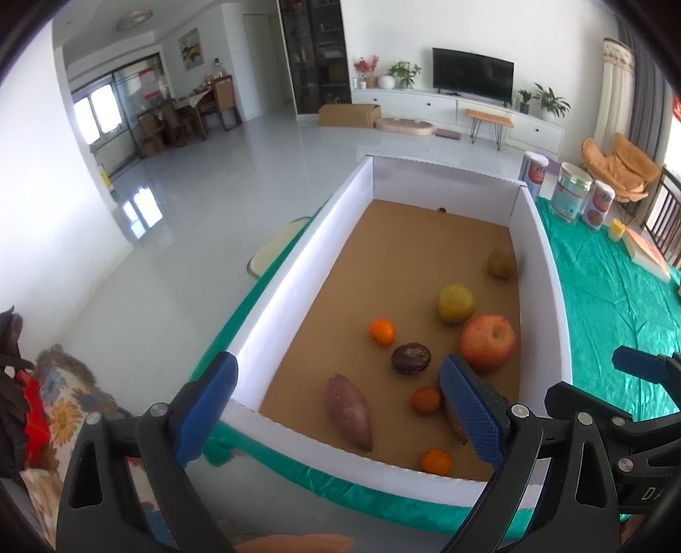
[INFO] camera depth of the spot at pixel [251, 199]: 5.5 ft.
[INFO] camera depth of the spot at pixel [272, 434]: 0.5 ft.
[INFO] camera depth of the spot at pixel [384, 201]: 1.7 ft.
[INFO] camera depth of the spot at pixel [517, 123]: 6.0 ft.
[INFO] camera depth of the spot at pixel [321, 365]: 1.0 ft.
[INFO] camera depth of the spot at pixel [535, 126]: 5.7 ft.
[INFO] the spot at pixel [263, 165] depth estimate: 6.8 ft.
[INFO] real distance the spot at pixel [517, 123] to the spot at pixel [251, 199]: 8.7 ft.
